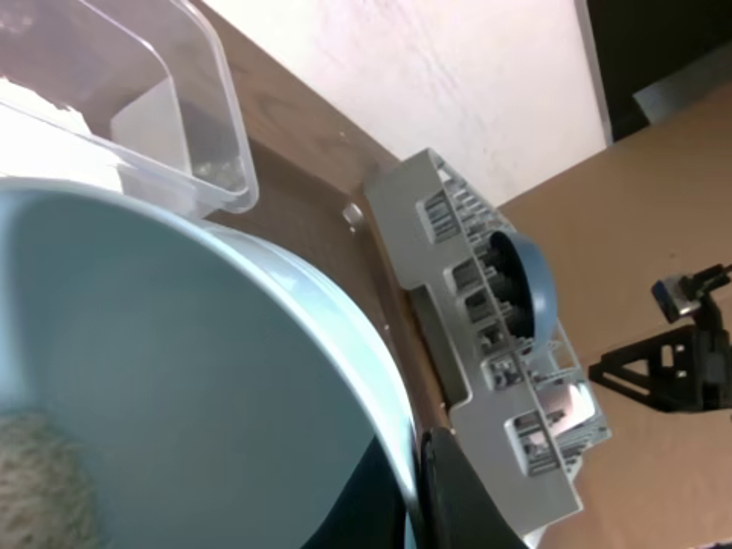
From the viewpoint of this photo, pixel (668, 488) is 92.1 centimetres away.
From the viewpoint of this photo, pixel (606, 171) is 107.8 centimetres away.
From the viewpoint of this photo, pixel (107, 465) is 13.9 centimetres away.
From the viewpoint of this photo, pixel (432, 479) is 7.0 centimetres away.
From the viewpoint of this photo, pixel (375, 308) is 52.5 centimetres away.
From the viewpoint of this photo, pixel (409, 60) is 67.6 centimetres away.
